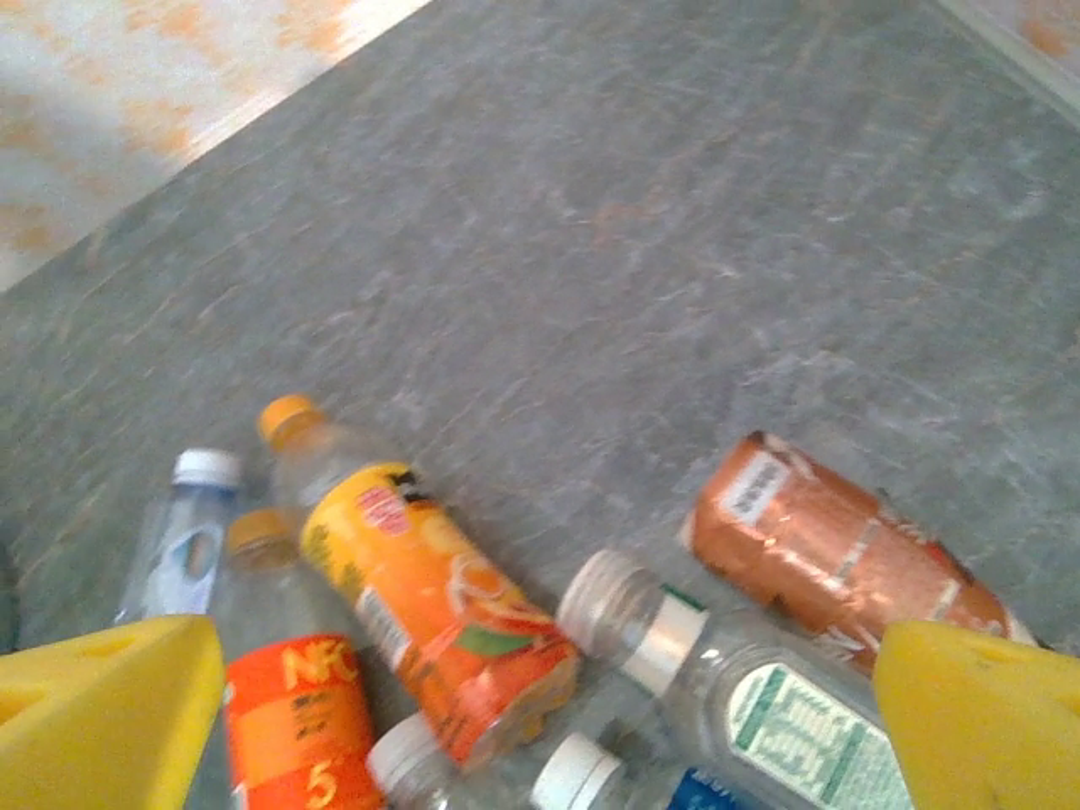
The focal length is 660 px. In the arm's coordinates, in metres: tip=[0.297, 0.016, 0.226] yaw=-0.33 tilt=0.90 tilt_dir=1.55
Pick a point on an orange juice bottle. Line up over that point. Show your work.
Orange juice bottle: pixel (485, 662)
Where the gripper would land: (708, 661)
Gap right in the image ≈ -0.080 m
Gap up in the image ≈ -0.001 m
Image right, in the arm's axes = (cos(yaw), sin(yaw)) = (cos(-0.33), sin(-0.33)) = (0.946, -0.324)
Image up, in the arm's axes = (-sin(yaw), cos(yaw)) = (0.324, 0.946)
Move = gap right × image right + gap up × image up = -0.080 × (0.946, -0.324) + (-0.001) × (0.324, 0.946) = (-0.076, 0.025) m
Target = tip + move = (0.297, 0.016) + (-0.076, 0.025) = (0.221, 0.041) m
Distance to move = √((-0.076)² + 0.025²) = 0.080 m
Already lined up (within 0.02 m)? 0.080 ≥ 0.02, so no
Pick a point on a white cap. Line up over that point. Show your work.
White cap: pixel (199, 464)
Where the gripper would land: (708, 661)
Gap right in the image ≈ -0.261 m
Gap up in the image ≈ 0.099 m
Image right, in the arm's axes = (cos(yaw), sin(yaw)) = (cos(-0.33), sin(-0.33)) = (0.946, -0.324)
Image up, in the arm's axes = (-sin(yaw), cos(yaw)) = (0.324, 0.946)
Move = gap right × image right + gap up × image up = -0.261 × (0.946, -0.324) + 0.099 × (0.324, 0.946) = (-0.215, 0.178) m
Target = tip + move = (0.297, 0.016) + (-0.215, 0.178) = (0.082, 0.194) m
Distance to move = √((-0.215)² + 0.178²) = 0.279 m
Already lined up (within 0.02 m)? 0.279 ≥ 0.02, so no
